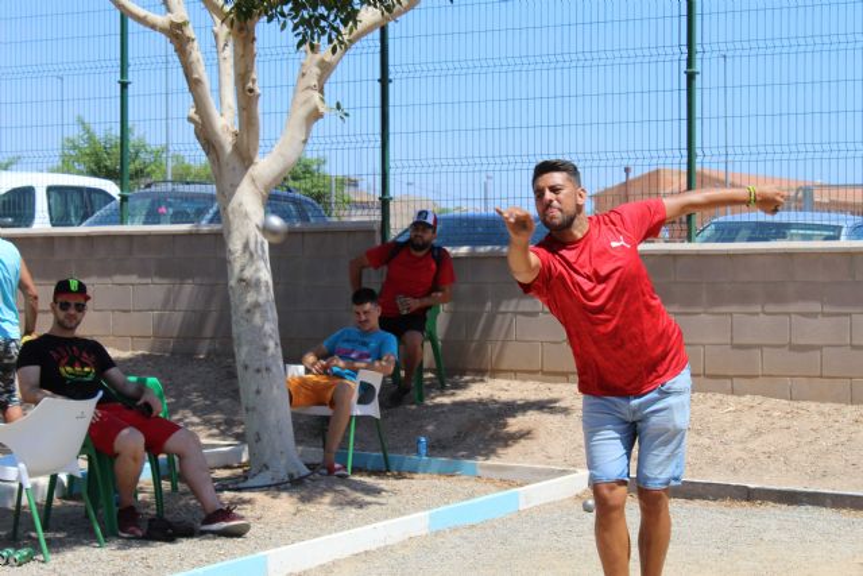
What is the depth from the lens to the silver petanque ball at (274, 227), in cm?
780.9
